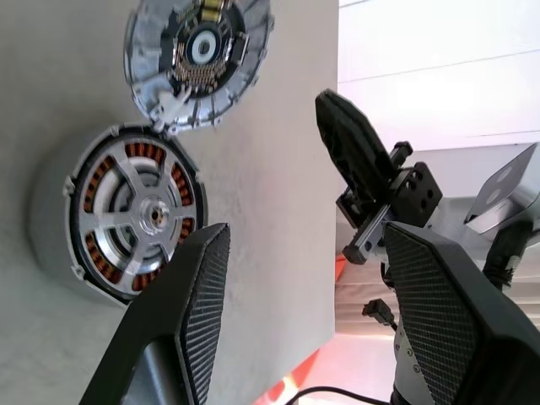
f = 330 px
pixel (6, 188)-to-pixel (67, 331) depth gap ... 3.1 centimetres.
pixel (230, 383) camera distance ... 31.8 centimetres.
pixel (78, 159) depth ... 14.4 centimetres.
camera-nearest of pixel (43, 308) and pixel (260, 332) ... Pixel (43, 308).
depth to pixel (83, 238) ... 14.5 centimetres.
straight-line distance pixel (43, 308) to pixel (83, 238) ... 4.9 centimetres.
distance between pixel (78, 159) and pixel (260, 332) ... 29.3 centimetres.
